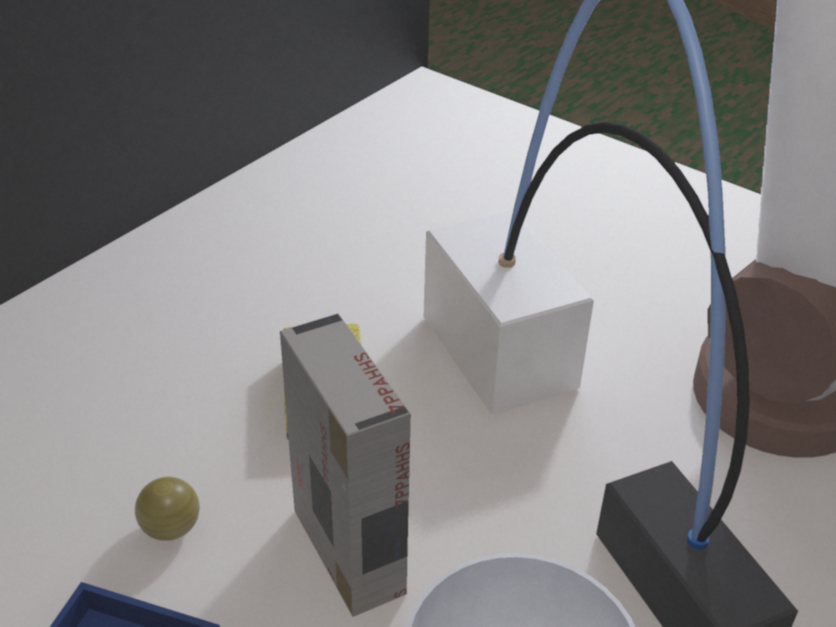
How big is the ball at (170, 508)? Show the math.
Physical size ≈ 4.2 cm
Endpoints: (134, 508), (199, 508)
Apparent size = 199 - 134 = 65 px
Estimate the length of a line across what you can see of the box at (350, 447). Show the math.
Physical size ≈ 19.2 cm
Endpoints: (340, 315), (364, 612)
Apparent size = √((364 - 340)² + (612 - 315)²) = 298 px
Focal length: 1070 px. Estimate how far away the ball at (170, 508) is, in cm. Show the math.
Distance from the camera = focal length · physical size / apparent size = 1070 · 4.2 / 65 = 69.1 cm
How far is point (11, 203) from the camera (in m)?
0.879
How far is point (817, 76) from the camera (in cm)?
65.4
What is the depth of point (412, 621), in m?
0.621
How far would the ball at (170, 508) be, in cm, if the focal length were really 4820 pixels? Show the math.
Distance from the camera = focal length · physical size / apparent size = 4820 · 4.2 / 65 = 311.4 cm
